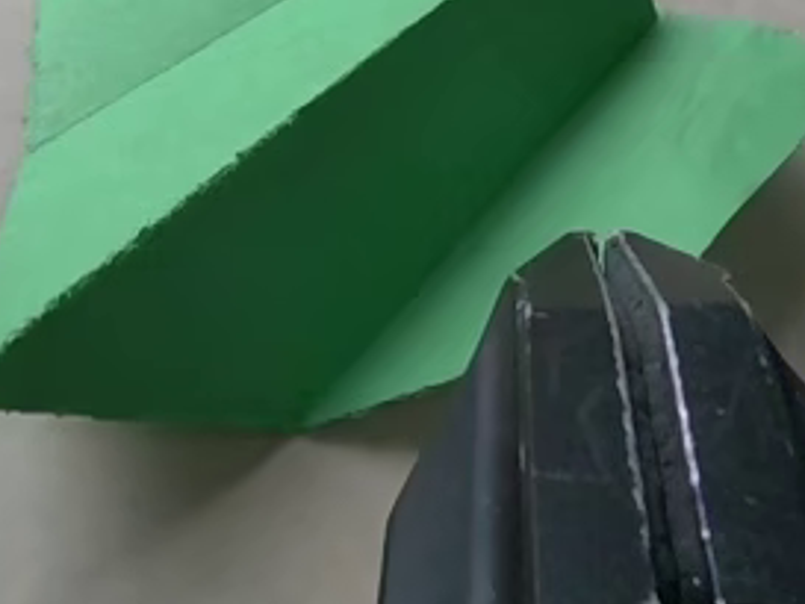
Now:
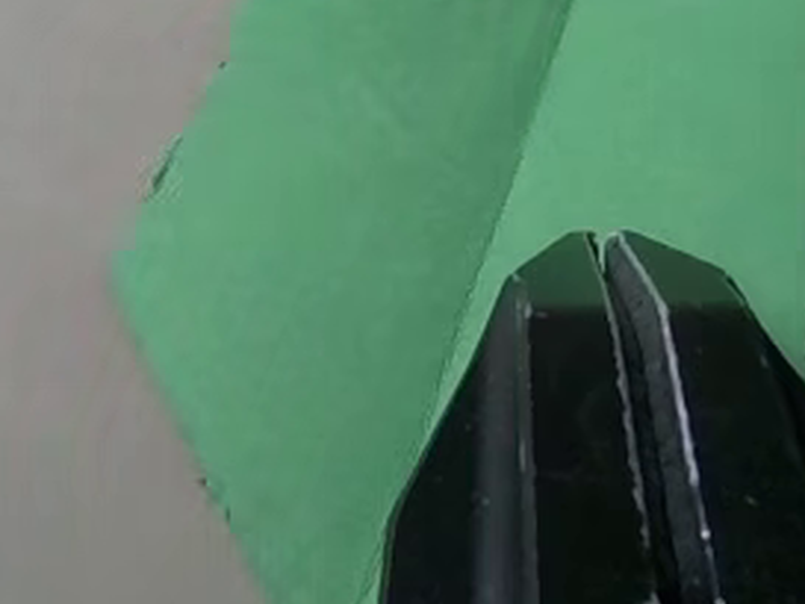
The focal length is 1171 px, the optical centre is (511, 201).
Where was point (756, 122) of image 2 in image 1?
[636, 122]
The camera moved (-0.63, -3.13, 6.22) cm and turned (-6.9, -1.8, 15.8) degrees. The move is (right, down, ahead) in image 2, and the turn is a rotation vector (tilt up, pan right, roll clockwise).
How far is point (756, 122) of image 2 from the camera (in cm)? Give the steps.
Match in image 1: (636, 122)
Lens distortion: small
Corrected for the turn = (636, 122) rotated by (6.9, 1.8, -15.8) degrees = (629, -57)
Disparity in y = -57 - 122 = -179 px
Pixels from centre = -57 - 201 = -258 px
Depth = (focal length * move down - pixels from centre * move ahead) / disparity = (1171 * (-3.13) - (-258) * 6.22) / (-179) = (-3665.23 - (-1604.76)) / (-179) = -2060.47 / (-179) = 11.5 cm
